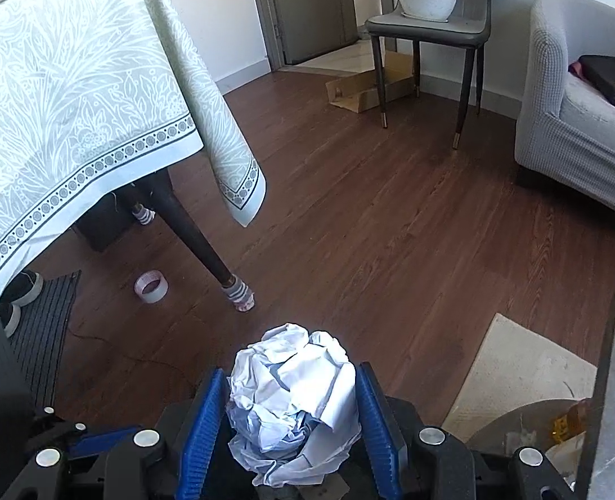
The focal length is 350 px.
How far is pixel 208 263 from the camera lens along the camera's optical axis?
0.65 m

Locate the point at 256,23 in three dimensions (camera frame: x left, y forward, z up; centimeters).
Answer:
(28.7, 177.1, 139.2)

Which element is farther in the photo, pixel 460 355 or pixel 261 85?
pixel 261 85

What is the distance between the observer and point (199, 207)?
3.495ft

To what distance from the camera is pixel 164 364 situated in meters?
0.69

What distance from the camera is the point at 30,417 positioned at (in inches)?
2.96

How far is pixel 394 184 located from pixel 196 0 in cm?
147.8

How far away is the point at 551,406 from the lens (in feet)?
1.29

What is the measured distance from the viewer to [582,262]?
0.72 meters

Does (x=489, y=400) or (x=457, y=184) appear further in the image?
(x=457, y=184)

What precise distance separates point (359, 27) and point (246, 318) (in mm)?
2598

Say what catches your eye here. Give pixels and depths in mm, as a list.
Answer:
- crumpled ball (292, 403): 93 mm

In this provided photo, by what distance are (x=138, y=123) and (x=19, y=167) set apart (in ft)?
0.48

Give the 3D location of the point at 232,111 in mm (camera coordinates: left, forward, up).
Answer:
(361, 1597, 693)

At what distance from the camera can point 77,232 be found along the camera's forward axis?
961 millimetres

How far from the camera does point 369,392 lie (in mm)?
94

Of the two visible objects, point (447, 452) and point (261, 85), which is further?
point (261, 85)

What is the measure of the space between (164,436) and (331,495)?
1.735ft
